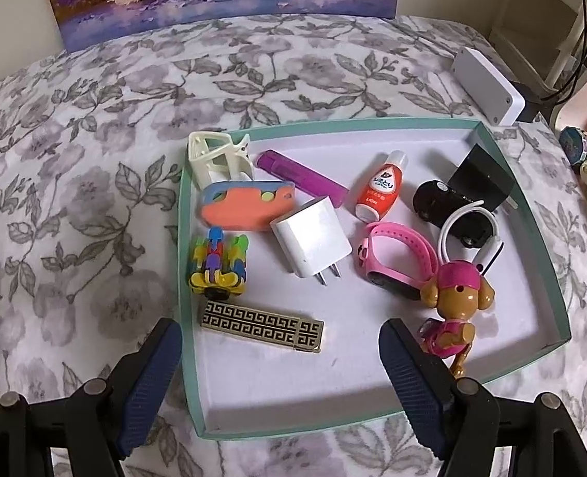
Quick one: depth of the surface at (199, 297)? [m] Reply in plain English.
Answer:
Approximately 0.218 m.
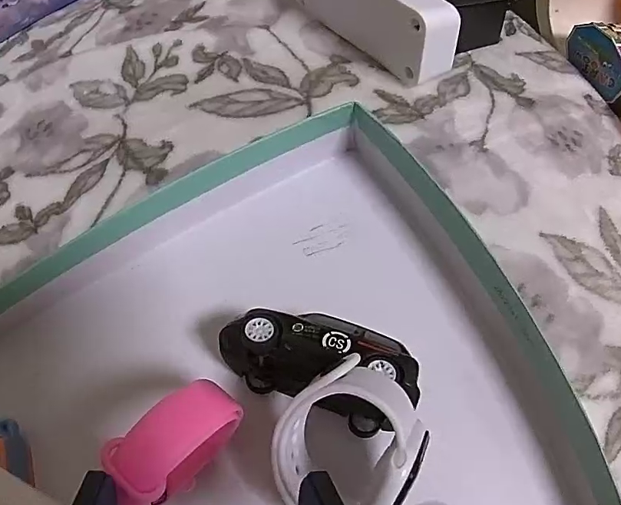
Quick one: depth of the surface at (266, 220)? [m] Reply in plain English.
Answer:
Approximately 0.217 m.
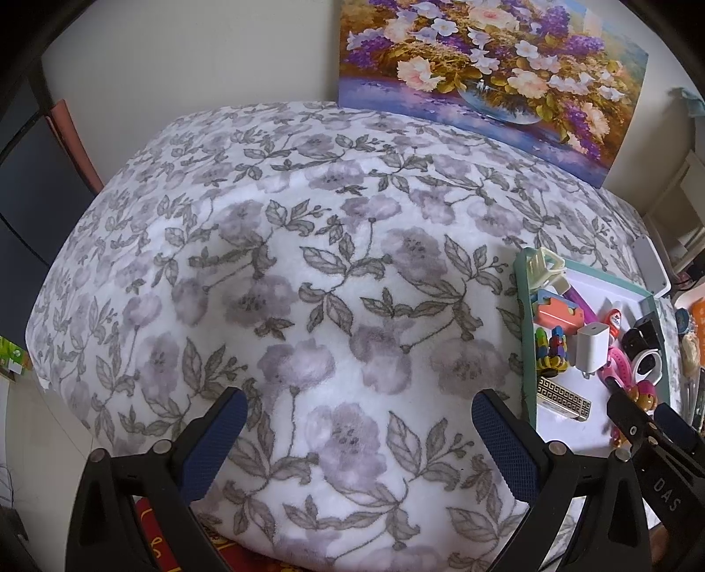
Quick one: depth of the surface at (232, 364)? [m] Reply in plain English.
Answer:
Approximately 0.224 m.
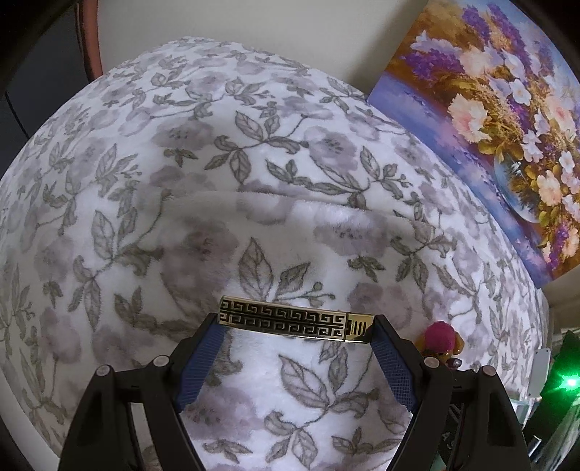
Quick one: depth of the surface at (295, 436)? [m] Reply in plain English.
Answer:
Approximately 0.132 m.
